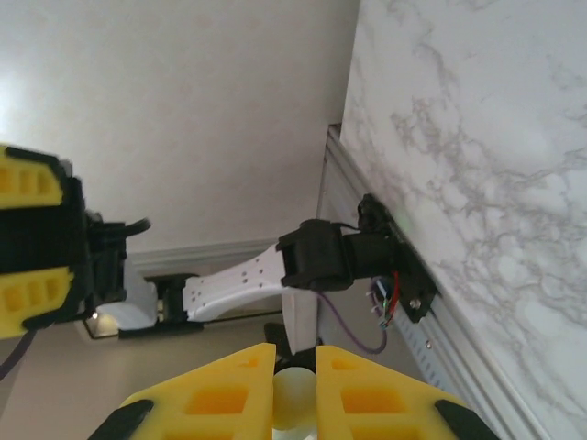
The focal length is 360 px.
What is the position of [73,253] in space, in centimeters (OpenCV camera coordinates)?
(-12.0, 1.8, 19.3)

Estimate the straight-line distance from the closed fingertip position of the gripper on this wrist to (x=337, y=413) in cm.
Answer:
3.5

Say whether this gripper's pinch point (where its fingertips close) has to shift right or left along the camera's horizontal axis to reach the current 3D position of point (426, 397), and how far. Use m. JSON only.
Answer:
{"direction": "right", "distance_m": 0.023}

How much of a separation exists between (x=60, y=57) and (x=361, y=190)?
1.624 ft

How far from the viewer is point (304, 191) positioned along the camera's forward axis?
80.0 cm

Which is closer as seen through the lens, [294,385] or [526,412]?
[294,385]

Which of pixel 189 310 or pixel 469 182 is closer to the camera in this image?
pixel 469 182

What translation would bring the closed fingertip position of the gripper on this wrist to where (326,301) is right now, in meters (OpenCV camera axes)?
(0.071, 0.153, 0.739)

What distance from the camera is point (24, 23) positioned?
487mm

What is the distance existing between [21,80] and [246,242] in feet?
1.666

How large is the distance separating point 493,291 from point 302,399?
0.972ft

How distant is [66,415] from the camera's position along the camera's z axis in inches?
93.57

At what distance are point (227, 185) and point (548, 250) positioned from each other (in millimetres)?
584

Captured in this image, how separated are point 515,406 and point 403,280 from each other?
17.9cm

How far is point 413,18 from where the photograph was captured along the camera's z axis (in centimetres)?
39.8

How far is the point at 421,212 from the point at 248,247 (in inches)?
20.11

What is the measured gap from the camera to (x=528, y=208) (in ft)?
0.899

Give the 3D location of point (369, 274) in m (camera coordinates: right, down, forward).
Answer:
(0.098, 0.072, 0.473)

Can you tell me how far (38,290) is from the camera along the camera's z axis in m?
0.164

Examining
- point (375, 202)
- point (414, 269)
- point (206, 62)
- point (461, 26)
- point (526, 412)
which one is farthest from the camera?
point (206, 62)

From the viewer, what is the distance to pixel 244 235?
0.836 meters

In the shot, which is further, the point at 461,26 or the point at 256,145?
the point at 256,145

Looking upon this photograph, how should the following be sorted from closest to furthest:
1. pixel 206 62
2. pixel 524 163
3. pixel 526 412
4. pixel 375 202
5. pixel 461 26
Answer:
pixel 524 163 < pixel 526 412 < pixel 461 26 < pixel 375 202 < pixel 206 62

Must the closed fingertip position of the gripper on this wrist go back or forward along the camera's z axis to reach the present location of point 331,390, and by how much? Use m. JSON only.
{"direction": "back", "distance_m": 0.027}

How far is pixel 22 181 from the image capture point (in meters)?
0.161

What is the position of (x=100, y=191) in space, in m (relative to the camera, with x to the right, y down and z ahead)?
(-0.367, -0.054, 0.671)

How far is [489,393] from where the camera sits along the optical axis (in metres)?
0.336
